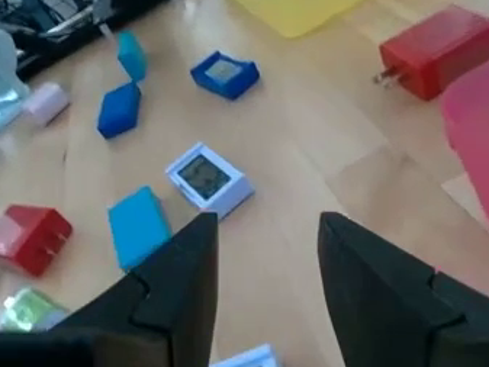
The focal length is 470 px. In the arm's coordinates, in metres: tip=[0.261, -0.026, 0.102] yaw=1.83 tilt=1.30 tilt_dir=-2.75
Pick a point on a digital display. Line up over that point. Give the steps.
Digital display: pixel (200, 171)
Going straight down, the gripper lands: below the picture
Offset right in the picture ≈ -0.080 m
Offset up in the picture ≈ 0.169 m
Picture right, in the arm's axes = (cos(yaw), sin(yaw)) = (cos(1.83), sin(1.83)) = (-0.256, 0.967)
Picture up, in the arm's axes = (-sin(yaw), cos(yaw)) = (-0.967, -0.256)
Move = offset right * picture right + offset up * picture up = -0.080 * (-0.256, 0.967) + 0.169 * (-0.967, -0.256) = (-0.143, -0.121) m
New position = tip + move = (0.261, -0.026) + (-0.143, -0.121) = (0.118, -0.147) m
Length of the move = sqrt((-0.143)^2 + (-0.121)^2) = 0.187 m
Lined up before moving (within 0.02 m)? 0.187 >= 0.02, so no
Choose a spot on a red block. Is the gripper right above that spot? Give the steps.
Red block: pixel (21, 244)
Going straight down, the gripper lands: below the picture
Offset right in the picture ≈ -0.216 m
Offset up in the picture ≈ 0.146 m
Picture right, in the arm's axes = (cos(yaw), sin(yaw)) = (cos(1.83), sin(1.83)) = (-0.256, 0.967)
Picture up, in the arm's axes = (-sin(yaw), cos(yaw)) = (-0.967, -0.256)
Move = offset right * picture right + offset up * picture up = -0.216 * (-0.256, 0.967) + 0.146 * (-0.967, -0.256) = (-0.086, -0.246) m
New position = tip + move = (0.261, -0.026) + (-0.086, -0.246) = (0.175, -0.272) m
Length of the move = sqrt((-0.086)^2 + (-0.246)^2) = 0.261 m
Lined up (within 0.02 m)? 0.261 >= 0.02, so no
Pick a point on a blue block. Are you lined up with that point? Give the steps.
Blue block: pixel (140, 228)
Going straight down, the gripper lands: below the picture
Offset right in the picture ≈ -0.122 m
Offset up in the picture ≈ 0.134 m
Picture right, in the arm's axes = (cos(yaw), sin(yaw)) = (cos(1.83), sin(1.83)) = (-0.256, 0.967)
Picture up, in the arm's axes = (-sin(yaw), cos(yaw)) = (-0.967, -0.256)
Move = offset right * picture right + offset up * picture up = -0.122 * (-0.256, 0.967) + 0.134 * (-0.967, -0.256) = (-0.098, -0.152) m
New position = tip + move = (0.261, -0.026) + (-0.098, -0.152) = (0.163, -0.178) m
Length of the move = sqrt((-0.098)^2 + (-0.152)^2) = 0.181 m
Lined up (within 0.02 m)? 0.181 >= 0.02, so no
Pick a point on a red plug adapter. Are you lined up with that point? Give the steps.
Red plug adapter: pixel (450, 44)
Going straight down, the gripper lands: below the picture
Offset right in the picture ≈ 0.093 m
Offset up in the picture ≈ 0.191 m
Picture right, in the arm's axes = (cos(yaw), sin(yaw)) = (cos(1.83), sin(1.83)) = (-0.256, 0.967)
Picture up, in the arm's axes = (-sin(yaw), cos(yaw)) = (-0.967, -0.256)
Move = offset right * picture right + offset up * picture up = 0.093 * (-0.256, 0.967) + 0.191 * (-0.967, -0.256) = (-0.209, 0.041) m
New position = tip + move = (0.261, -0.026) + (-0.209, 0.041) = (0.052, 0.015) m
Length of the move = sqrt((-0.209)^2 + 0.041^2) = 0.213 m
Lined up (within 0.02 m)? 0.213 >= 0.02, so no
